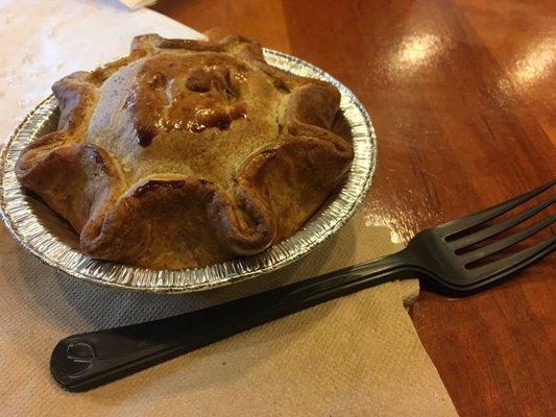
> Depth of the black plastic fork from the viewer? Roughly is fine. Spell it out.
two hundred forty-one millimetres
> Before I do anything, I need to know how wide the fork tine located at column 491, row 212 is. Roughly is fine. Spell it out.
four millimetres
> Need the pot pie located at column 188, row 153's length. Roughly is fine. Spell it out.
one hundred millimetres
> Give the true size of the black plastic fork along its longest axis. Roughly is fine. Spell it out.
one hundred sixty-two millimetres
